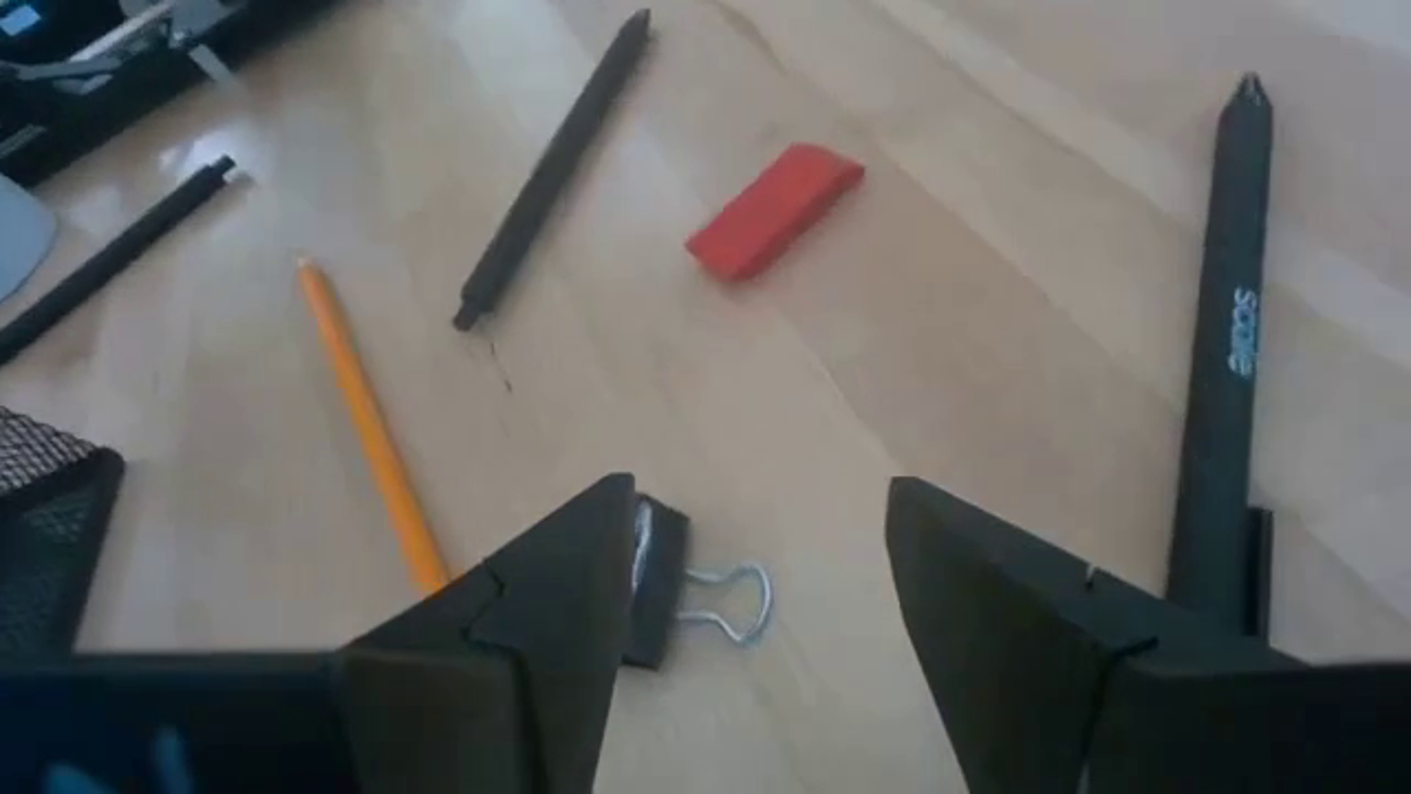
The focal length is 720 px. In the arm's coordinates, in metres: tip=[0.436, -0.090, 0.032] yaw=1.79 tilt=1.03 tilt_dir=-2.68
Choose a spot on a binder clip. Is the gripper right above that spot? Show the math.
Binder clip: at (702, 596)
Going straight down, the gripper lands at: (831, 601)
Gap right in the image ≈ -0.026 m
Gap up in the image ≈ 0.004 m
Image right, in the arm's axes = (cos(yaw), sin(yaw)) = (cos(1.79), sin(1.79)) = (-0.217, 0.976)
Image up, in the arm's axes = (-sin(yaw), cos(yaw)) = (-0.976, -0.217)
Move = gap right · image right + gap up · image up = -0.026 · (-0.217, 0.976) + 0.004 · (-0.976, -0.217) = (0.002, -0.026) m
New position = tip + move = (0.436, -0.090) + (0.002, -0.026) = (0.438, -0.116) m
Length of the move = √(0.002² + (-0.026)²) = 0.026 m
Lined up (within 0.02 m)? 0.026 ≥ 0.02, so no
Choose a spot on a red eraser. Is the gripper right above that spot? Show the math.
Red eraser: at (772, 212)
Going straight down, the gripper lands at: (831, 601)
Gap right in the image ≈ -0.003 m
Gap up in the image ≈ 0.101 m
Image right, in the arm's axes = (cos(yaw), sin(yaw)) = (cos(1.79), sin(1.79)) = (-0.217, 0.976)
Image up, in the arm's axes = (-sin(yaw), cos(yaw)) = (-0.976, -0.217)
Move = gap right · image right + gap up · image up = -0.003 · (-0.217, 0.976) + 0.101 · (-0.976, -0.217) = (-0.098, -0.025) m
New position = tip + move = (0.436, -0.090) + (-0.098, -0.025) = (0.338, -0.115) m
Length of the move = √((-0.098)² + (-0.025)²) = 0.101 m
Lined up (within 0.02 m)? 0.101 ≥ 0.02, so no
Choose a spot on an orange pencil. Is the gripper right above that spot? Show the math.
Orange pencil: at (371, 431)
Going straight down, the gripper lands at: (831, 601)
Gap right in the image ≈ -0.124 m
Gap up in the image ≈ 0.060 m
Image right, in the arm's axes = (cos(yaw), sin(yaw)) = (cos(1.79), sin(1.79)) = (-0.217, 0.976)
Image up, in the arm's axes = (-sin(yaw), cos(yaw)) = (-0.976, -0.217)
Move = gap right · image right + gap up · image up = -0.124 · (-0.217, 0.976) + 0.060 · (-0.976, -0.217) = (-0.032, -0.134) m
New position = tip + move = (0.436, -0.090) + (-0.032, -0.134) = (0.404, -0.224) m
Length of the move = √((-0.032)² + (-0.134)²) = 0.138 m
Lined up (within 0.02 m)? 0.138 ≥ 0.02, so no
